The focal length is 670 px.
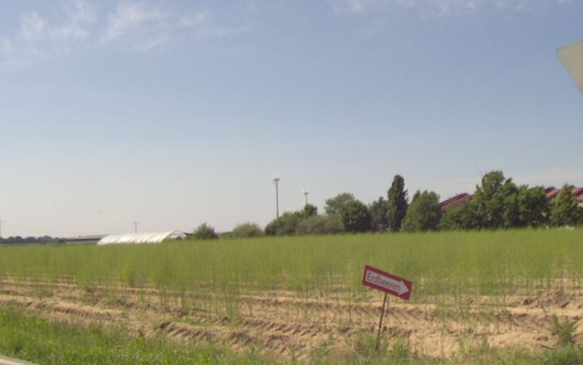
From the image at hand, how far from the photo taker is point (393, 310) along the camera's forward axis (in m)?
13.9

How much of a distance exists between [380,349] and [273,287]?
765cm

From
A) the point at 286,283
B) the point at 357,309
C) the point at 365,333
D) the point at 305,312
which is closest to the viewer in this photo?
the point at 365,333

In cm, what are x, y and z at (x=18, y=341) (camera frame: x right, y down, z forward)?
(-424, 242, 1047)

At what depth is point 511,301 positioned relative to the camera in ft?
46.2

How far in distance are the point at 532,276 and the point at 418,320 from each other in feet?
8.54

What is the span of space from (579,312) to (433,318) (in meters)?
2.89

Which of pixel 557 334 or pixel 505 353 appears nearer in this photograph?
pixel 505 353

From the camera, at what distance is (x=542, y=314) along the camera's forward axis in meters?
11.8

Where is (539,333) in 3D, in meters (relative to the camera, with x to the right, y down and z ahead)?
(3.73, 2.20, 9.80)

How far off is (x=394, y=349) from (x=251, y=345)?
9.44 ft

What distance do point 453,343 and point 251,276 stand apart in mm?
8167

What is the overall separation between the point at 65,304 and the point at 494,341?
47.9ft

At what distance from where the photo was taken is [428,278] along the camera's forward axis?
1367 cm

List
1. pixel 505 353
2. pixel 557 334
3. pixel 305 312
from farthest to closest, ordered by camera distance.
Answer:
pixel 305 312, pixel 557 334, pixel 505 353

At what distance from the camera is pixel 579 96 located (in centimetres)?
671

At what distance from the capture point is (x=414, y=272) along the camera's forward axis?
14.1 m

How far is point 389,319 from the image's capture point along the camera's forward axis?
1390 cm

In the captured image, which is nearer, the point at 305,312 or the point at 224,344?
the point at 224,344

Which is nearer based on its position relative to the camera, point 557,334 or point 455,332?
point 557,334

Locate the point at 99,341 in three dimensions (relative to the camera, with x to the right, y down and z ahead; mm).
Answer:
(-3369, 2718, 11781)

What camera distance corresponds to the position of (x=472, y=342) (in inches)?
407

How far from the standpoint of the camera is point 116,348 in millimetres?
10670
